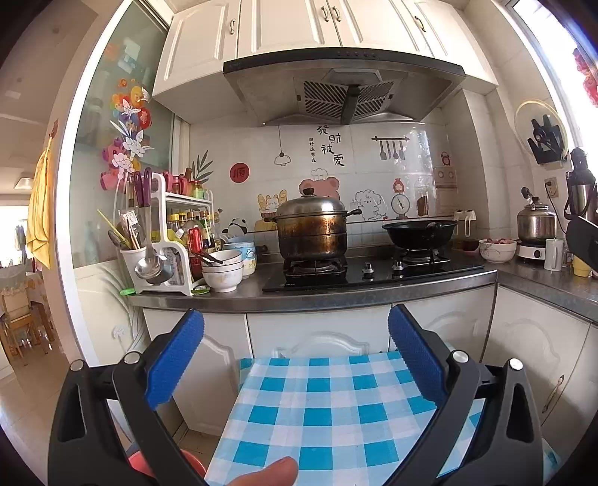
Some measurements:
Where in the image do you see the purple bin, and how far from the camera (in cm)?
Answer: Not visible
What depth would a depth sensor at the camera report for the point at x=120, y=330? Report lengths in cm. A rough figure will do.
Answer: Approx. 60 cm
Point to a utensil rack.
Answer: x=157, y=239
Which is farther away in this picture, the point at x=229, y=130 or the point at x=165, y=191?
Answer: The point at x=229, y=130
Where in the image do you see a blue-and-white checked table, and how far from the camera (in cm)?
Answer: x=329, y=419, 36 cm
